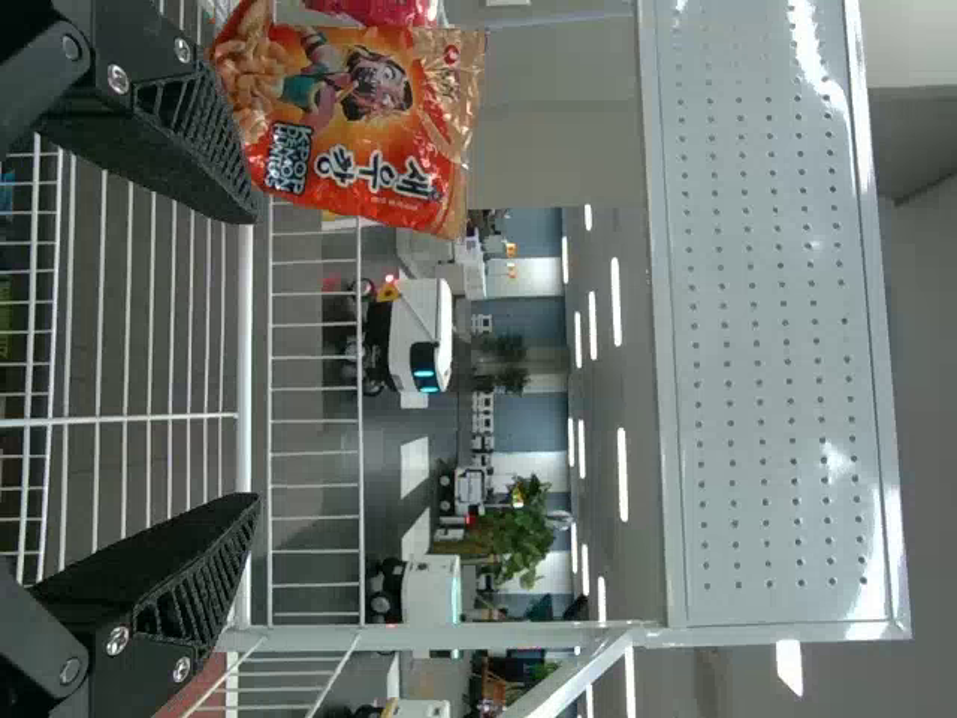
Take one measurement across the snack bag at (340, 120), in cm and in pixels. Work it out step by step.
Actual size ~ 13.6 cm
Opposite edges: (327, 208), (354, 29)
Size in the image = sqrt((354 - 327)**2 + (208 - 29)**2) = 181 px
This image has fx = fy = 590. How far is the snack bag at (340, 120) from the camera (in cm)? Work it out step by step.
Depth = focal length * actual size / size in the image = 590 * 13.6 / 181 = 44.3 cm
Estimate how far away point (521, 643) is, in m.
0.458
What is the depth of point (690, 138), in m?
0.496
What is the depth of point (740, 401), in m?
0.466
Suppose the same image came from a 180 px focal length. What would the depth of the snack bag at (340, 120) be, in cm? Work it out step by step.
Depth = focal length * actual size / size in the image = 180 * 13.6 / 181 = 13.5 cm
